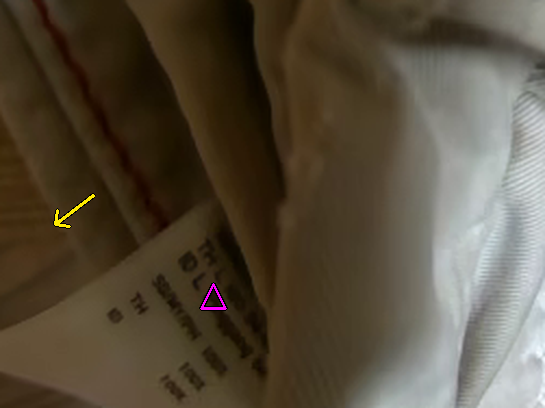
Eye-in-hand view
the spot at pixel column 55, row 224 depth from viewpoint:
262 millimetres
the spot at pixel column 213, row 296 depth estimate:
126 millimetres
